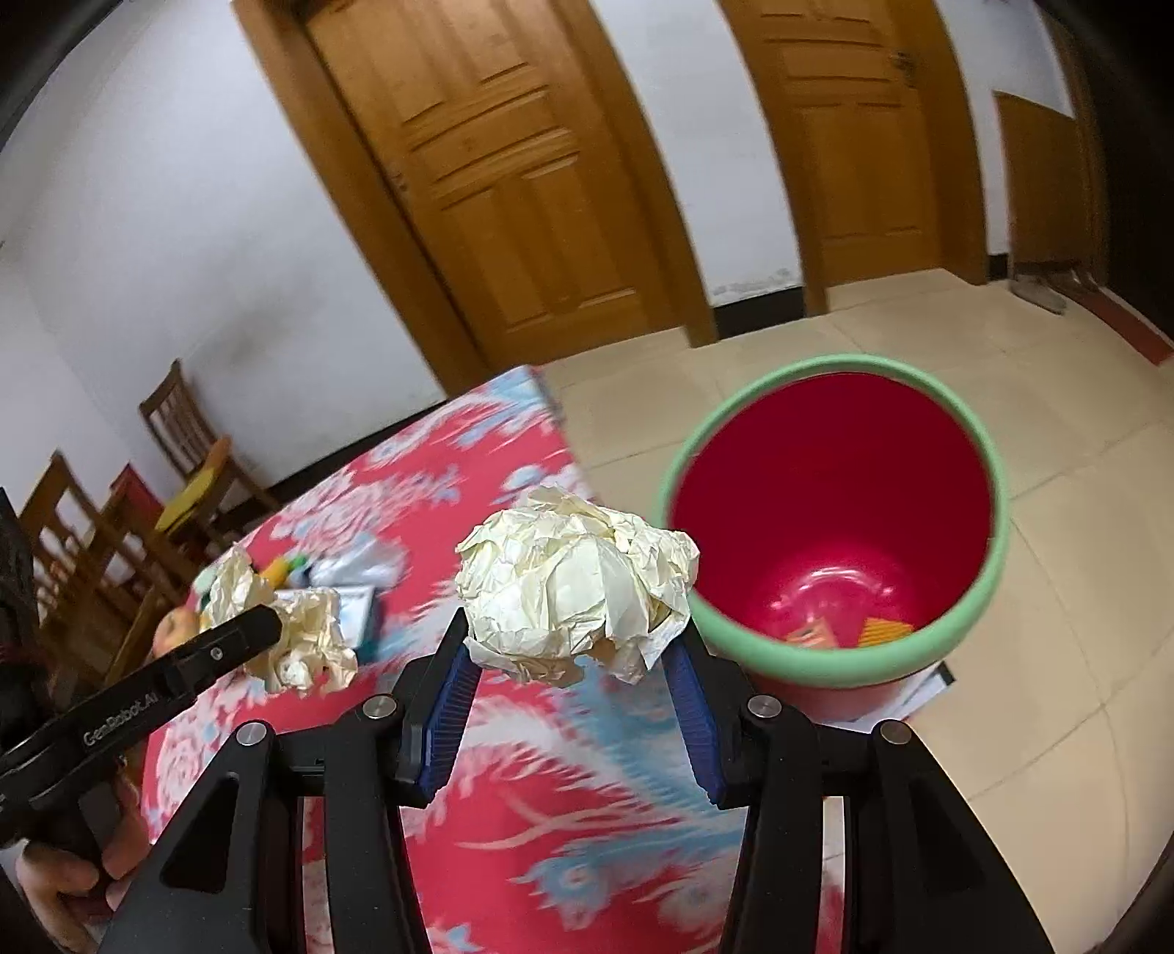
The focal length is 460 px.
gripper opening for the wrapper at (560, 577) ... 5.6 cm
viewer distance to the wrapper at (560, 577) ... 9.6 cm
